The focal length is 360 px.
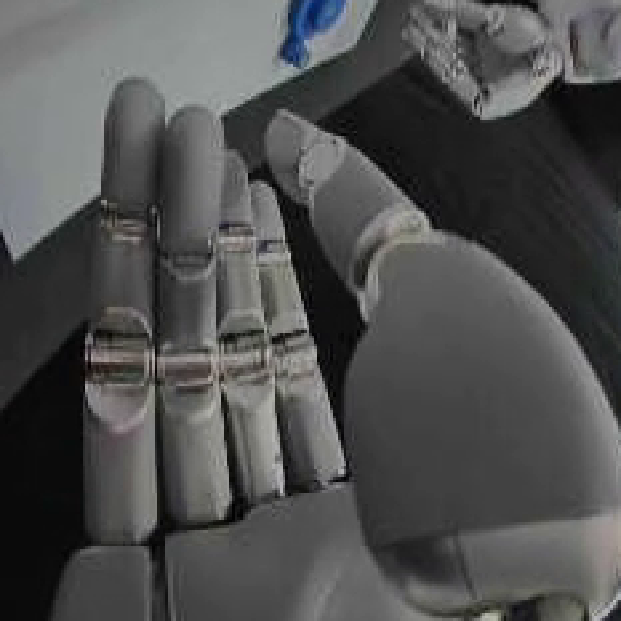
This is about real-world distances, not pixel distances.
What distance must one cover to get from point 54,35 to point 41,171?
0.06 meters

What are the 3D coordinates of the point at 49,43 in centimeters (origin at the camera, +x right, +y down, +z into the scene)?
(-10.5, -8.0, 10.5)

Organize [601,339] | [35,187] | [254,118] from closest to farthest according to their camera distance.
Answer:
[35,187], [254,118], [601,339]

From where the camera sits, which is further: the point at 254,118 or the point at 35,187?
the point at 254,118

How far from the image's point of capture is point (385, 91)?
1.24 metres

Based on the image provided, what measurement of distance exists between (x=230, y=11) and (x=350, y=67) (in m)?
0.34

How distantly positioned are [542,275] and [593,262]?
2.262ft

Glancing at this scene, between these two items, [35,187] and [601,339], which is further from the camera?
[601,339]

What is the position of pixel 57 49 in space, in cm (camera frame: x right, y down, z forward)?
(-10.5, -8.1, 11.0)

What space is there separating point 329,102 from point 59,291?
0.42 m

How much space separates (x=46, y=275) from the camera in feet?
0.73

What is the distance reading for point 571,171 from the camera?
6.382 ft

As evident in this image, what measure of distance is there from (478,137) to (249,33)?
5.070 ft

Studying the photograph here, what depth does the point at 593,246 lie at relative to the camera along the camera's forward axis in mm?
1660

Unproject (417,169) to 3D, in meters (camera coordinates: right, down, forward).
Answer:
(0.360, -0.385, 1.150)

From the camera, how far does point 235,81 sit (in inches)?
9.80

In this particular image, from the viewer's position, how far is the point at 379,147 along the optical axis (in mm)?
1106

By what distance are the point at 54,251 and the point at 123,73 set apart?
124mm

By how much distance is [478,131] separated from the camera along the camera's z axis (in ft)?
4.80

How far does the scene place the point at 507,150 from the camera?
5.048ft

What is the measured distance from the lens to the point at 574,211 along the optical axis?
1.70m

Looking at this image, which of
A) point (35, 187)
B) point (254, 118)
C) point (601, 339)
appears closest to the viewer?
point (35, 187)
